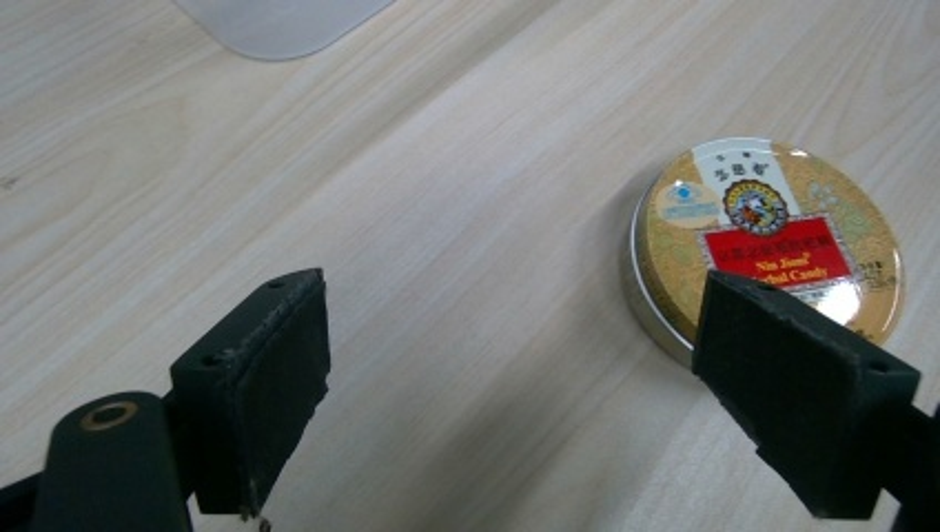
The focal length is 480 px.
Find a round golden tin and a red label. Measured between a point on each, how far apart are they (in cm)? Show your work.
Round golden tin: pixel (752, 211), depth ~ 13.3 cm
Red label: pixel (794, 258), depth ~ 12.7 cm
Gap across the image ~ 1.5 cm
Depth gap = 13.3 - 12.7 = 0.6 cm
Total distance = sqrt(gap across the image**2 + depth gap**2) = sqrt(1.5**2 + 0.6**2) = 1.6 cm
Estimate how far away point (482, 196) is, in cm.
16.0
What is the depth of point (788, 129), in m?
0.174
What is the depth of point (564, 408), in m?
0.136
